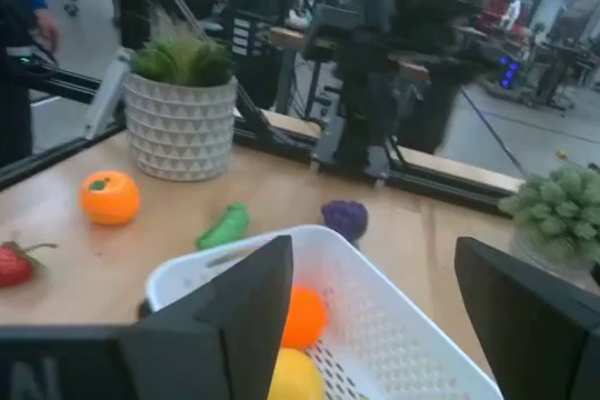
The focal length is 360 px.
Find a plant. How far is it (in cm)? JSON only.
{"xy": [570, 207], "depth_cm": 39.7}
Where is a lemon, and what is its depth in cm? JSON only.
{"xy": [296, 383], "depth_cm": 21.8}
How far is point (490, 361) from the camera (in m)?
0.088
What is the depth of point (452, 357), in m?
0.225
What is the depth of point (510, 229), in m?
0.560
